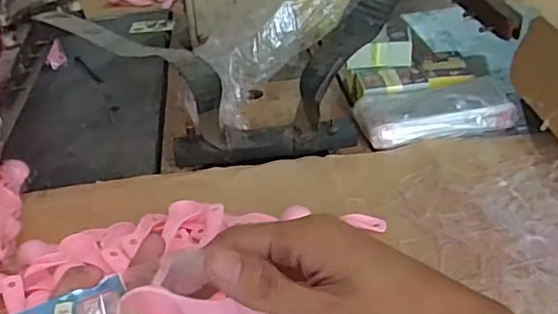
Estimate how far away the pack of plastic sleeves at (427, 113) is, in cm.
72.5
